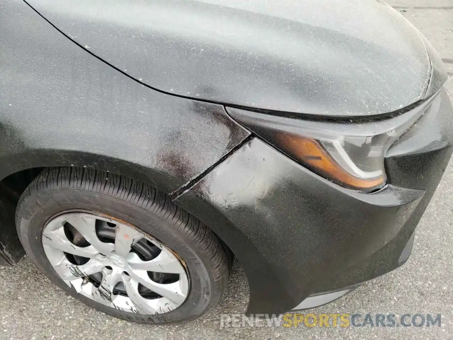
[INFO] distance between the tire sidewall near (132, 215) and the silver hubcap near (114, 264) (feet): 1
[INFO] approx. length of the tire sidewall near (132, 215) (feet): 2
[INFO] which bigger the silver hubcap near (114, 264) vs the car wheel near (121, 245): car wheel
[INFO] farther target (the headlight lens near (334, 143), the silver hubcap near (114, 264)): silver hubcap
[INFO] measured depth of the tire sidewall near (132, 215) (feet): 5
